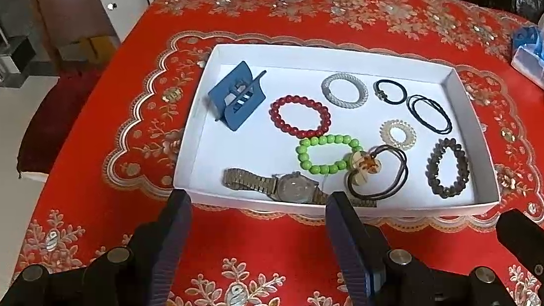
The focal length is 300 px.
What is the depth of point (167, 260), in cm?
8.5
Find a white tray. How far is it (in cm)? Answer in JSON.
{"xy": [262, 149], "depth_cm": 32.6}
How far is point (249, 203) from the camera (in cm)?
26.5
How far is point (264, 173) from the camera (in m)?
0.308
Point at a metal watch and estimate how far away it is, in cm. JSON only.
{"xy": [292, 187], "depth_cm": 28.7}
